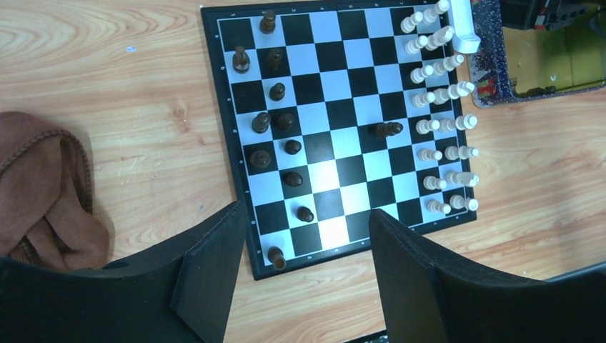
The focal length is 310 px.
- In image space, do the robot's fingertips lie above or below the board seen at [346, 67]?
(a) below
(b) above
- (a) below
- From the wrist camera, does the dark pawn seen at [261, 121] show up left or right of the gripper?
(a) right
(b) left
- (b) left
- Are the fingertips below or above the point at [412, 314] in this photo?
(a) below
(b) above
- (b) above
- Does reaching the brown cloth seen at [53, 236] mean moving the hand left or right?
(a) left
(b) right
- (a) left
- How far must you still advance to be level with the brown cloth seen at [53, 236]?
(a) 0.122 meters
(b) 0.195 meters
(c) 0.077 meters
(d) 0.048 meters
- (d) 0.048 meters
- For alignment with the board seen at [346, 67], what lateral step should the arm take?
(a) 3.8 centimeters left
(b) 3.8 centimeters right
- (b) 3.8 centimeters right
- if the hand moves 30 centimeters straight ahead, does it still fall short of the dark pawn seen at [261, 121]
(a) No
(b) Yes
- (a) No
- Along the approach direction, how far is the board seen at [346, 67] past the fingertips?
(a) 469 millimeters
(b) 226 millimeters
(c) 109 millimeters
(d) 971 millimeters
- (b) 226 millimeters
